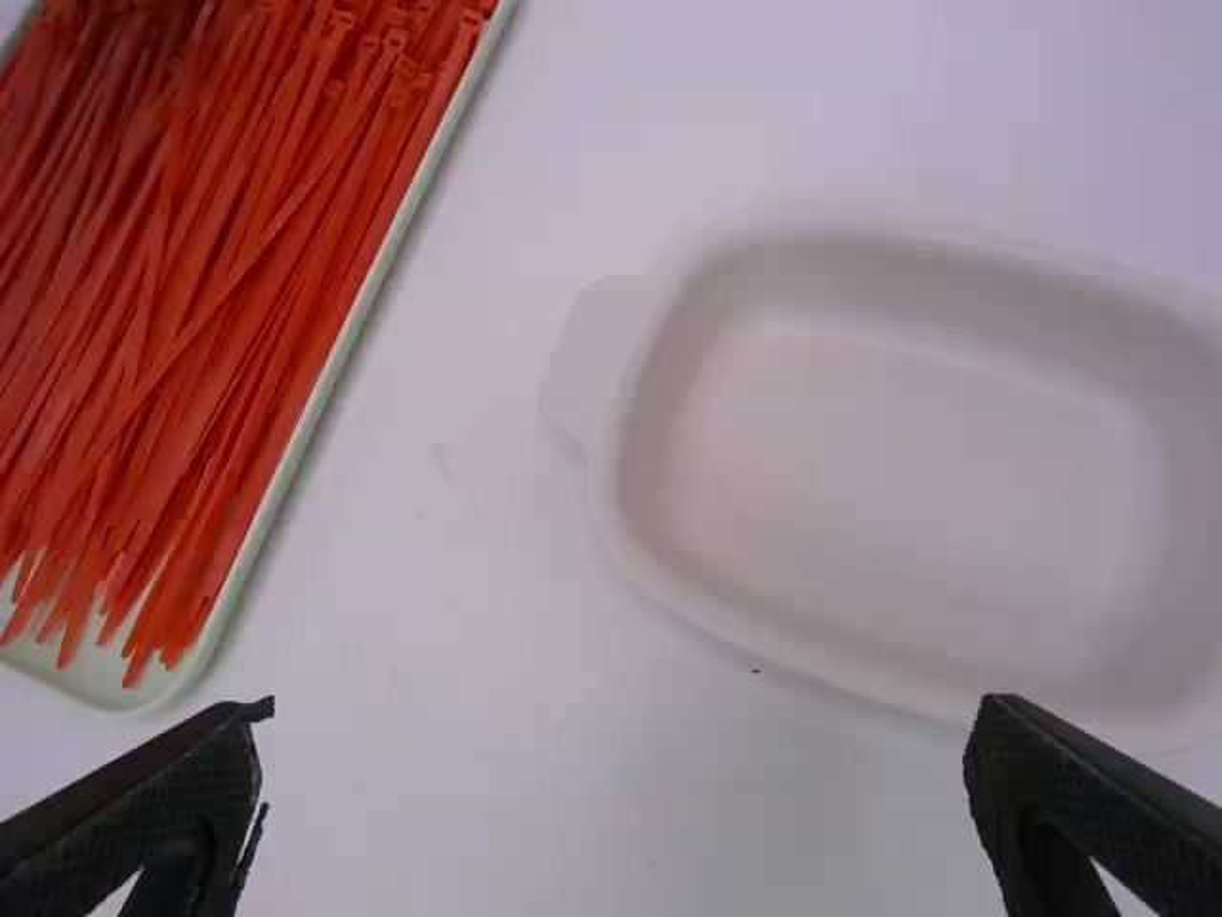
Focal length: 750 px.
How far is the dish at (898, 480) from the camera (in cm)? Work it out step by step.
Real span ~ 14.4 cm
Edges: (844, 689), (943, 245)
Span in the image = sqrt((943 - 844)**2 + (689 - 245)**2) = 455 px
Depth = focal length * real span / span in the image = 750 * 14.4 / 455 = 23.7 cm
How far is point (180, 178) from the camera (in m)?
0.333
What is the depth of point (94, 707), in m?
0.279
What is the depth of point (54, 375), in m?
0.321
